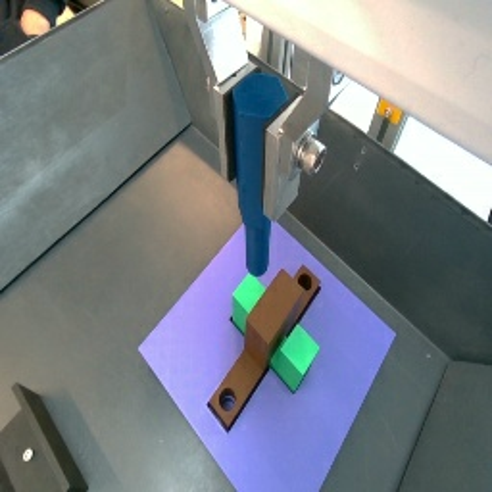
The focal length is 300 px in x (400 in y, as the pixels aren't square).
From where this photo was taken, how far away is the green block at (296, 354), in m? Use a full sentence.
From the lens, the green block at (296, 354) is about 0.309 m away.
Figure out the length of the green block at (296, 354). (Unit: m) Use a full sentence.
The object referred to as the green block at (296, 354) is roughly 0.054 m long.
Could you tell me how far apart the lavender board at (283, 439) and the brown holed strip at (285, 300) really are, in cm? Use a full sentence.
A string stretched from the lavender board at (283, 439) to the brown holed strip at (285, 300) would measure 11.8 cm.
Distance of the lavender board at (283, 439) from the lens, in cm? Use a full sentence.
The distance from the camera to the lavender board at (283, 439) is 32.6 cm.
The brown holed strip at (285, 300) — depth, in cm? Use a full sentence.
The range from the camera to the brown holed strip at (285, 300) is 30.7 cm.
